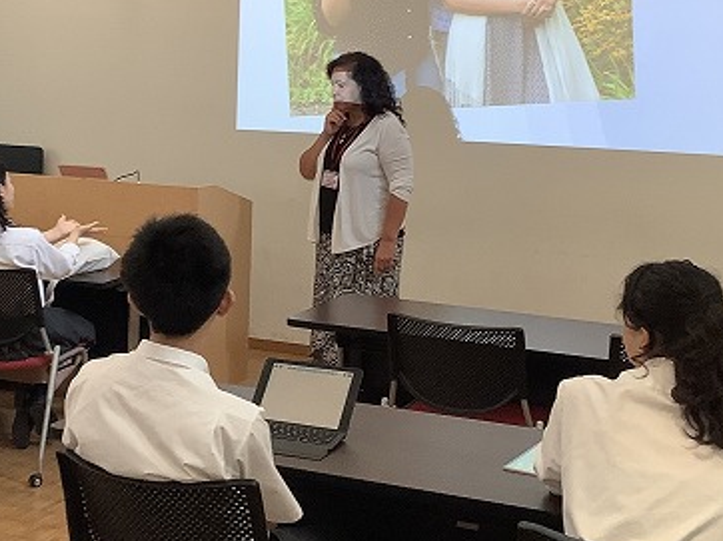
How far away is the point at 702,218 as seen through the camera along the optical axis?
5693mm

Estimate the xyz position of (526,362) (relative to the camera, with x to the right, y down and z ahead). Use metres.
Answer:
(0.48, 0.27, 3.69)

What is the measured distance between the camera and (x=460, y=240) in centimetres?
617

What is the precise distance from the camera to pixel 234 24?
6.55m

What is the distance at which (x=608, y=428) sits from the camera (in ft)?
6.85

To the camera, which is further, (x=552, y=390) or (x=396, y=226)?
(x=396, y=226)

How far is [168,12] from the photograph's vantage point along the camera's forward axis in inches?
263

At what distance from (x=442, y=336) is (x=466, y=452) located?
3.60 feet

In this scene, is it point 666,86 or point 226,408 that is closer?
point 226,408

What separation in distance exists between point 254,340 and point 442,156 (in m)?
1.44

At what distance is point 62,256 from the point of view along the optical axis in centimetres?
461

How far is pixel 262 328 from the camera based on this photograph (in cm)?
666

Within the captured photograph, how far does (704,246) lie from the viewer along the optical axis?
18.7 feet

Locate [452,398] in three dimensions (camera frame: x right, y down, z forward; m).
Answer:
(0.27, 0.38, 3.78)

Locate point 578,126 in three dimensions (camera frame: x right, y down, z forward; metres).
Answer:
(1.02, -0.68, 5.86)

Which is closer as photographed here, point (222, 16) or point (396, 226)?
point (396, 226)

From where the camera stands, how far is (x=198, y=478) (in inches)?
83.5

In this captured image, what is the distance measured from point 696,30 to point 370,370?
2505 millimetres

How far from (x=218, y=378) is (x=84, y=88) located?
2323mm

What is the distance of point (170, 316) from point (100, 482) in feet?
1.01

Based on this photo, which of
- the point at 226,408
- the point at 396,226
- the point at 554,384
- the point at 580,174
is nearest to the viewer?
the point at 226,408

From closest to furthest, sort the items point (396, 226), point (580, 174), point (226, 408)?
1. point (226, 408)
2. point (396, 226)
3. point (580, 174)

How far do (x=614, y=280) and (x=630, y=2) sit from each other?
129 centimetres
